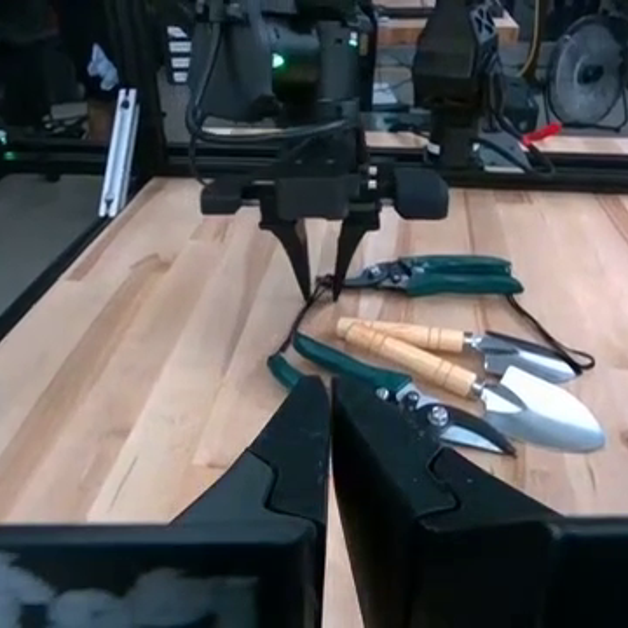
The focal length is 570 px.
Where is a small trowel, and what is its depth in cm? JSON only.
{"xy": [508, 351], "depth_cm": 39.5}
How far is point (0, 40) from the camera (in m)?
2.574
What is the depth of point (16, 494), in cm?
32.6
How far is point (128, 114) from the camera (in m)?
0.637
